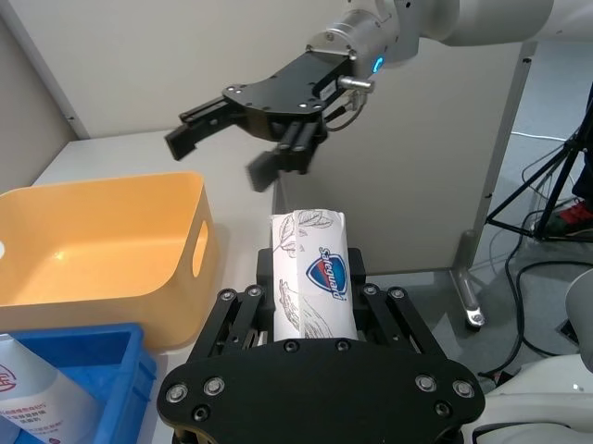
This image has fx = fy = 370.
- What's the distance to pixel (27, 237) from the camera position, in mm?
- Approximately 513 mm
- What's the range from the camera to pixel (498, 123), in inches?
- Approximately 31.9 in
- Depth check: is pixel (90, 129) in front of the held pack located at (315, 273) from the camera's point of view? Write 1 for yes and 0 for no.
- 0
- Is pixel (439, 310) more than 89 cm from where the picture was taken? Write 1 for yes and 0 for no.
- 1
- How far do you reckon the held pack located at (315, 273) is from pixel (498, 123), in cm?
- Approximately 83.8 cm
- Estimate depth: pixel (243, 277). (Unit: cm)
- Approximately 49.4 cm
